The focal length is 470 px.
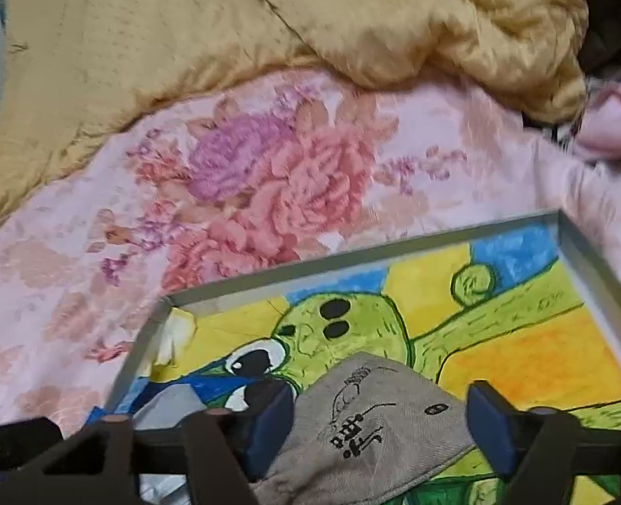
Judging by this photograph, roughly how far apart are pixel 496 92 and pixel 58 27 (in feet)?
2.859

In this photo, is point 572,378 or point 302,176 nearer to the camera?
point 572,378

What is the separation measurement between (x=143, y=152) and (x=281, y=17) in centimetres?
26.4

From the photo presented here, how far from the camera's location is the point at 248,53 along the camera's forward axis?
0.592 metres

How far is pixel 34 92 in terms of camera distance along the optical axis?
0.812 meters

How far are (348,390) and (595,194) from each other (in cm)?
25.4

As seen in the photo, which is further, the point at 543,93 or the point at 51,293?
the point at 543,93

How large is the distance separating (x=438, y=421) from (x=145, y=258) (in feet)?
1.184

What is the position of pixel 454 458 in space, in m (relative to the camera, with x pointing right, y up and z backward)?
(0.071, -0.105, -0.216)

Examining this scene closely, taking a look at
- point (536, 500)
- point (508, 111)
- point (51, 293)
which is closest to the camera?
point (536, 500)

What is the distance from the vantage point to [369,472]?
0.210 m

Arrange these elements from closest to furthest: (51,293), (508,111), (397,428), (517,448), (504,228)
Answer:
(517,448), (397,428), (504,228), (51,293), (508,111)

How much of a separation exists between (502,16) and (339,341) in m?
0.426

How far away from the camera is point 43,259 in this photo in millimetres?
507

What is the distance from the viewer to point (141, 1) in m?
0.677

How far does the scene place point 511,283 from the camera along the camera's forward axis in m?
0.327

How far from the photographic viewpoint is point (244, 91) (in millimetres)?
607

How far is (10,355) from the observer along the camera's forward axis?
15.55 inches

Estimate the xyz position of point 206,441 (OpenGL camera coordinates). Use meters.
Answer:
(-0.020, -0.034, -0.081)

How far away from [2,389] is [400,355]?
35.9 centimetres

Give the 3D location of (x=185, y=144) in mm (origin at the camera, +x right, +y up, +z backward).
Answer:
(-163, 138, -583)

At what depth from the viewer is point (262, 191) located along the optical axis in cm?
52.6

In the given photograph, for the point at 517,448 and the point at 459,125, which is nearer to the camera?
the point at 517,448
